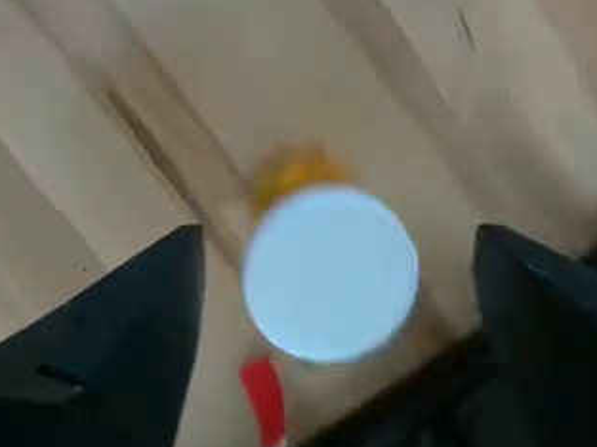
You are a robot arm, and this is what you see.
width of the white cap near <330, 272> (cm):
4.4
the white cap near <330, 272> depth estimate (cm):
15.5
